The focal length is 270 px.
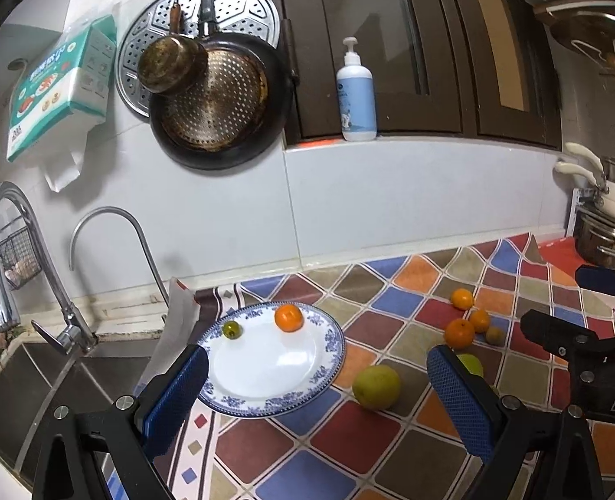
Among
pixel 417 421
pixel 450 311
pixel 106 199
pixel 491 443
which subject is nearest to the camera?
pixel 491 443

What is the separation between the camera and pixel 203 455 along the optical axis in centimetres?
20.0

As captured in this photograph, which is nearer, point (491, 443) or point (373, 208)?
point (491, 443)

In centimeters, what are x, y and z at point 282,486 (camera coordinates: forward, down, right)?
(16.8, 20.9, -2.6)

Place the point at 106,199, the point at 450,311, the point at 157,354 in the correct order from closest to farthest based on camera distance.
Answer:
the point at 157,354 < the point at 450,311 < the point at 106,199

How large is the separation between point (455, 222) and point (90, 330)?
0.818 metres

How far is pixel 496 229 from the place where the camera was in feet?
1.544

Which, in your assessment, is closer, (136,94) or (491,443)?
(491,443)

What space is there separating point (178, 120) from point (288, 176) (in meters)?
0.195

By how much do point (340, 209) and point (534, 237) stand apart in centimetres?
46.3

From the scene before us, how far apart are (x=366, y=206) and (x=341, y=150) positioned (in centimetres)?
10.4

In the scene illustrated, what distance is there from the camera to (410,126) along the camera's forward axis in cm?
45.1

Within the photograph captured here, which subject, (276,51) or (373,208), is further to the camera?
(373,208)

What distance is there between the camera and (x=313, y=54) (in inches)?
15.31

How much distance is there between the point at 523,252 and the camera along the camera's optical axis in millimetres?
444

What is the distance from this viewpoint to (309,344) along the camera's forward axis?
34.2 cm

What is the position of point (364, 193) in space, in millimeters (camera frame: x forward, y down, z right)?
(430, -95, 95)

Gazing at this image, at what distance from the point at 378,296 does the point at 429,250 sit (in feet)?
0.446

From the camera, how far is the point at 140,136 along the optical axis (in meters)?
0.359

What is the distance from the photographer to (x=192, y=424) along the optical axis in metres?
0.238

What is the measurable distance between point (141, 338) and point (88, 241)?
23.4cm

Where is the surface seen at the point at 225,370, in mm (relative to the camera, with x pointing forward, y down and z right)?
(315, 157, -110)

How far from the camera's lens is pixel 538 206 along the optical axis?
0.453 metres
